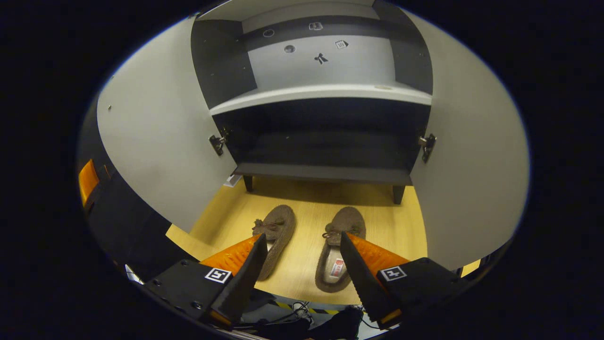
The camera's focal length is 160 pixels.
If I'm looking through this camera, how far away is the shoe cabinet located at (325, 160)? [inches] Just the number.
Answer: 14.7
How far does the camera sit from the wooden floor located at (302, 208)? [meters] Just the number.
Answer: 0.413
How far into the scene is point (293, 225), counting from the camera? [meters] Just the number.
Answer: 0.342
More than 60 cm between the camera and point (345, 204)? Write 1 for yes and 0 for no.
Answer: 0
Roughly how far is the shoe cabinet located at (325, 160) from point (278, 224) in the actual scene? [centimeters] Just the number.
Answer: 20.7
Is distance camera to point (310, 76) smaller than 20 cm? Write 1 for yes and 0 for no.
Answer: 0
